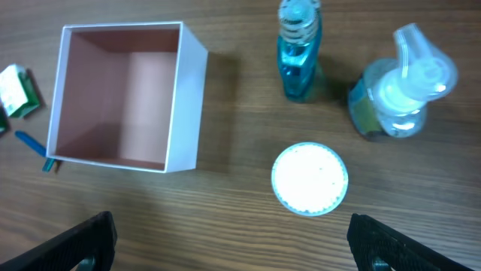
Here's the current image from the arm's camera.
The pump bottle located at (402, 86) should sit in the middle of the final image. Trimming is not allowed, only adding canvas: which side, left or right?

right

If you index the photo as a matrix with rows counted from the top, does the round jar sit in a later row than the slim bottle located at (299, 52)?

yes

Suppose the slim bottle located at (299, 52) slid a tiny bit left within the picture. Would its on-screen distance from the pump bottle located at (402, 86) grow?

yes

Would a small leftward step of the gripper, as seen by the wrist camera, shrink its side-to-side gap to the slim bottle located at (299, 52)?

no

